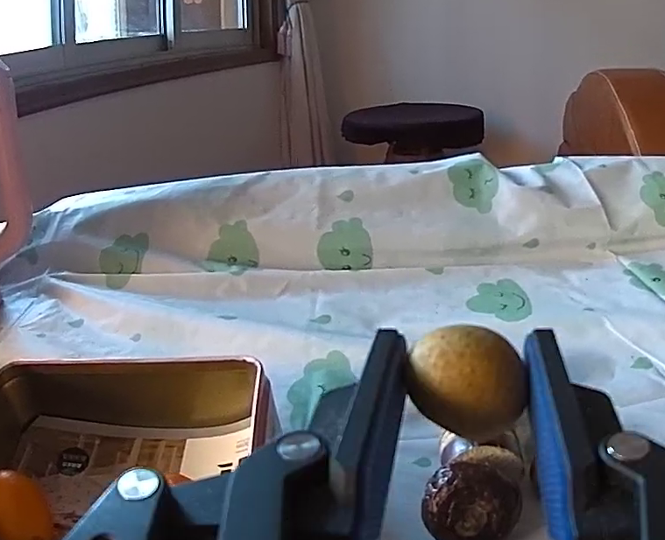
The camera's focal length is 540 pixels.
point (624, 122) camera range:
1.2 m
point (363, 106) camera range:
2.6 m
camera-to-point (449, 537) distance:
0.2 m
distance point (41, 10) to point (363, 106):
1.7 m
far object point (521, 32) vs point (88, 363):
point (521, 32)
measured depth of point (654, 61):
2.0 m
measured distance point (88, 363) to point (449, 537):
0.2 m
